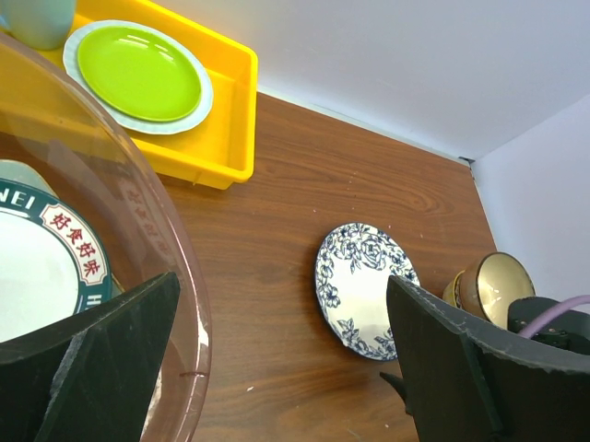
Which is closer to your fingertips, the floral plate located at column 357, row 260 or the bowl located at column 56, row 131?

The bowl

